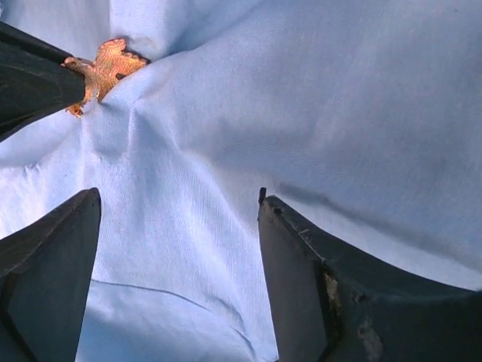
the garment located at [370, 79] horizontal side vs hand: right
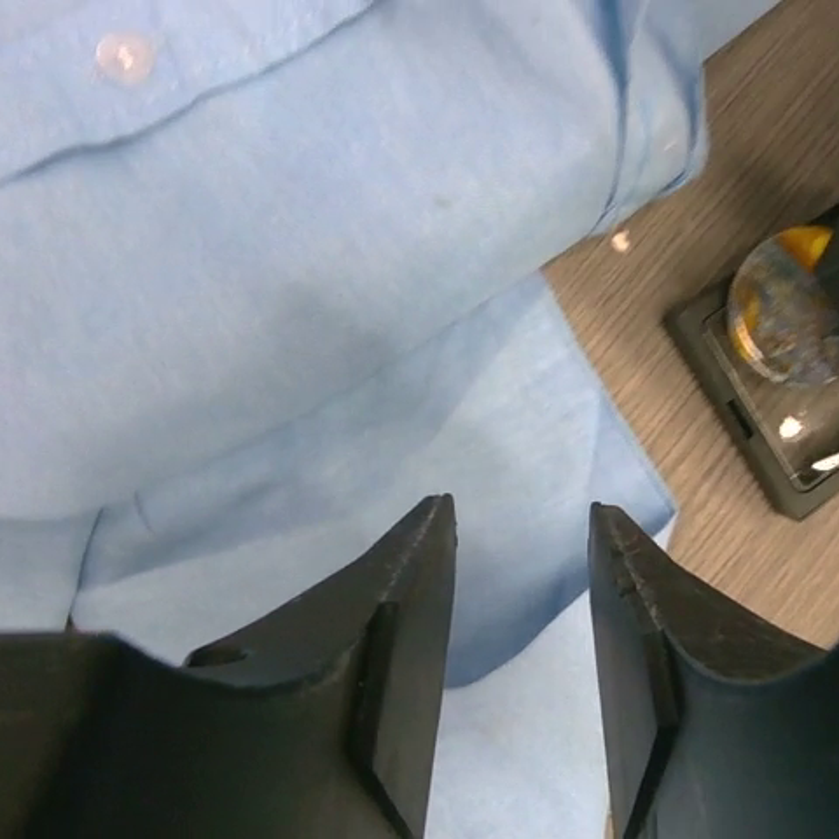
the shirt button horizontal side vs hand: left
